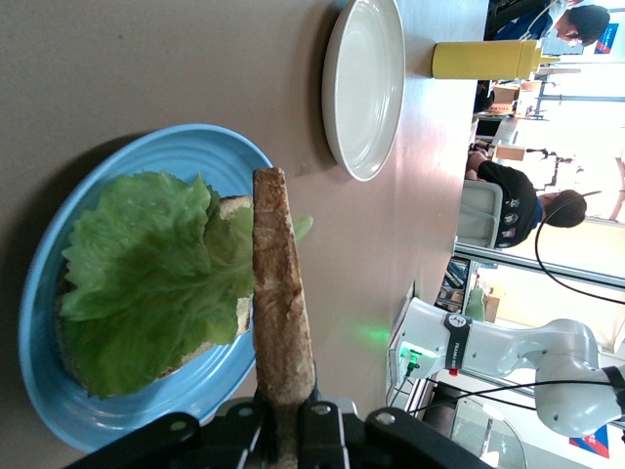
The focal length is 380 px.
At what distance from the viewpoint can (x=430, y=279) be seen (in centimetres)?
118.9

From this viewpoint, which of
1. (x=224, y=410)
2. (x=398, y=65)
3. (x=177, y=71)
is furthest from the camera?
(x=398, y=65)

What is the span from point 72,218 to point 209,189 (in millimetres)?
79

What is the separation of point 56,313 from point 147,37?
5.85 inches

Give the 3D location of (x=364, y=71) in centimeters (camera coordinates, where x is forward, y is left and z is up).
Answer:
(42.9, -5.6, 19.0)

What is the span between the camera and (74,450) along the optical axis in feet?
0.70

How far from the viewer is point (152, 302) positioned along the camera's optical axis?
0.672ft

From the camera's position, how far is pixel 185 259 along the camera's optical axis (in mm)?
216

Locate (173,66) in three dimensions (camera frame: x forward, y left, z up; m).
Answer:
(0.216, 0.082, 0.099)

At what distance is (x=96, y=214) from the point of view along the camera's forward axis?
0.18m

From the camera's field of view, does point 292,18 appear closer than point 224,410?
No

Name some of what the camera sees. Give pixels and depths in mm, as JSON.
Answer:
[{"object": "lettuce", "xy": [146, 278], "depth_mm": 202}, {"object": "held slice", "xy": [279, 304], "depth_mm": 139}]

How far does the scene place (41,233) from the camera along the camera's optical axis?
0.18 meters

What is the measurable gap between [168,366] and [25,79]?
15.6cm

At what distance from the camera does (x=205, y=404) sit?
0.28 metres

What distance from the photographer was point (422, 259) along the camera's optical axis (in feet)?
3.29

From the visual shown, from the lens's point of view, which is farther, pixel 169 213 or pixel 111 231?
pixel 169 213

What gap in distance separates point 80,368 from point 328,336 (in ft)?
1.18
